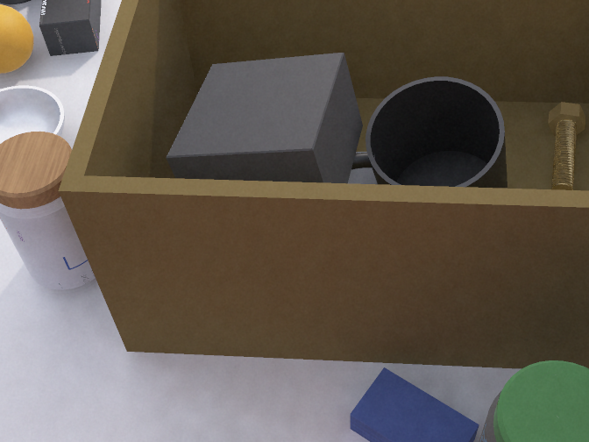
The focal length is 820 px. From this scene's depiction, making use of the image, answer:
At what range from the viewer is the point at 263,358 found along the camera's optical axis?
1.814 ft

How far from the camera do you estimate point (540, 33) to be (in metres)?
0.629

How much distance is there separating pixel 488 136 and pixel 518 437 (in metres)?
0.250

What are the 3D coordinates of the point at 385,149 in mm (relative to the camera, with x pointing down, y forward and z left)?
(-49, 557, -62)

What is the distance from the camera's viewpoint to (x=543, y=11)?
0.613 m

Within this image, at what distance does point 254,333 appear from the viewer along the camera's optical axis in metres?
0.529

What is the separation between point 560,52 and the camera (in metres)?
0.642

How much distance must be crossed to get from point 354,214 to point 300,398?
0.539 feet

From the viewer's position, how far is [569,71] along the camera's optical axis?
0.656 meters

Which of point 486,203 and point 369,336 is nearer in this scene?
point 486,203

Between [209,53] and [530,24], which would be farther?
[209,53]

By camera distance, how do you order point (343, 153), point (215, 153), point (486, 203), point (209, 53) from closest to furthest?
point (486, 203)
point (215, 153)
point (343, 153)
point (209, 53)

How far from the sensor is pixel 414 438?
1.606 feet

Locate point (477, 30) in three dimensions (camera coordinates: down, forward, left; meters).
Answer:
(-0.147, 0.631, -0.141)

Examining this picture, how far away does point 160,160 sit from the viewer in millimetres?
592

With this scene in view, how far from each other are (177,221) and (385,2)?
276 millimetres

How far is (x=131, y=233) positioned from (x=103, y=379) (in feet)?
0.470
